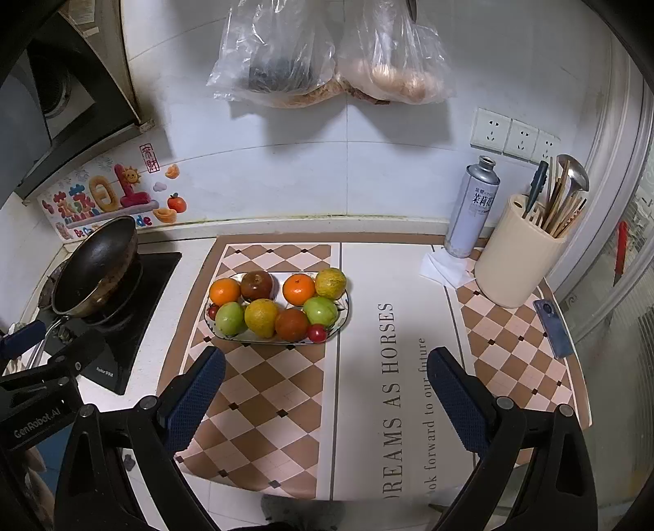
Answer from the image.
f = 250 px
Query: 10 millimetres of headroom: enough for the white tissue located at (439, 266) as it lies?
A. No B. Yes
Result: A.
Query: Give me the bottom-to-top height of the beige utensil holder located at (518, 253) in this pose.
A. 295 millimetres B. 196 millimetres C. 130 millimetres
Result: B.
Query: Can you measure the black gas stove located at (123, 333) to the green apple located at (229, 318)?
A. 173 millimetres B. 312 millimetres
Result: B.
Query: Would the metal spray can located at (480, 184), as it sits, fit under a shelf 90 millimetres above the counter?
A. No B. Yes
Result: A.
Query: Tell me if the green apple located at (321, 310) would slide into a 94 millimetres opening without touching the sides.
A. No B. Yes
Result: B.
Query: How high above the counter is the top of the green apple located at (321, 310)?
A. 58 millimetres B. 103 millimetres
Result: A.
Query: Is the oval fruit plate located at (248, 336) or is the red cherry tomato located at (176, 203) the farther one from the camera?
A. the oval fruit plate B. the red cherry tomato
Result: B.
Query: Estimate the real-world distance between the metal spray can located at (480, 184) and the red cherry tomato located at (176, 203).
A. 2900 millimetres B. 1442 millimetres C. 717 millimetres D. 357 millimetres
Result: C.
